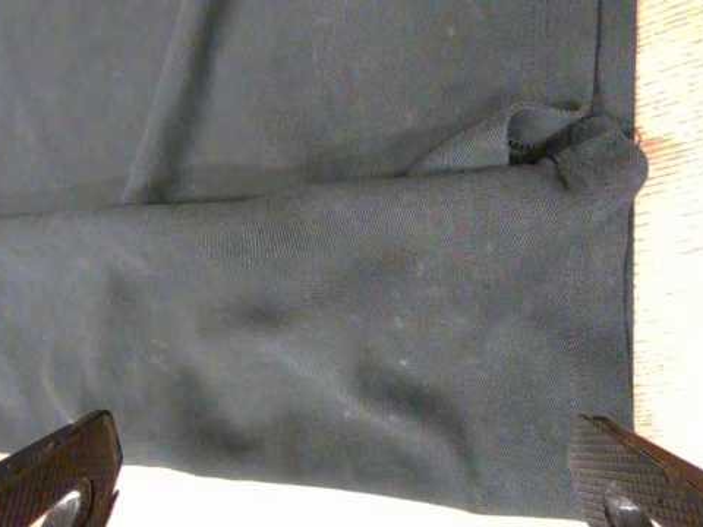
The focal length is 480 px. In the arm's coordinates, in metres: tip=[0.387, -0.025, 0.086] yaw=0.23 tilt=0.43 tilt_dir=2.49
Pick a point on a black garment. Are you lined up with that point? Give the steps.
Black garment: pixel (353, 335)
Going straight down, the gripper lands at: (424, 326)
Error right in the picture ≈ -0.029 m
Error up in the picture ≈ -0.007 m
Picture right, in the arm's axes = (cos(yaw), sin(yaw)) = (cos(0.23), sin(0.23)) = (0.974, 0.228)
Picture up, in the arm's axes = (-sin(yaw), cos(yaw)) = (-0.228, 0.974)
Move = error right · picture right + error up · picture up = -0.029 · (0.974, 0.228) + (-0.007) · (-0.228, 0.974) = (-0.027, -0.013) m
Goal = tip + move = (0.387, -0.025) + (-0.027, -0.013) = (0.360, -0.038) m
Distance to move = √((-0.027)² + (-0.013)²) = 0.030 m
Lined up (within 0.02 m)? 0.030 ≥ 0.02, so no
